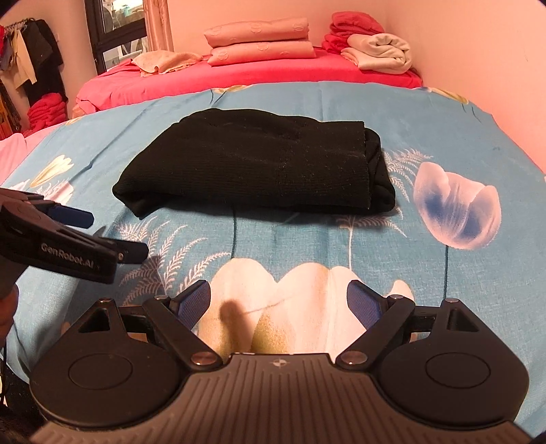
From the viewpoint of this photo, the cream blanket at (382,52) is 83.0 centimetres away.
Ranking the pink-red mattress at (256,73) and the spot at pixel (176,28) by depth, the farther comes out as the spot at pixel (176,28).
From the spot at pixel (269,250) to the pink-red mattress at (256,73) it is 101.6 centimetres.
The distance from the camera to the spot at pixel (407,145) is 32.0 centimetres.
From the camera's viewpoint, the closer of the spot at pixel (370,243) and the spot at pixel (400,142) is the spot at pixel (370,243).
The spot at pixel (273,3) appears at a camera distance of 120.5 centimetres.
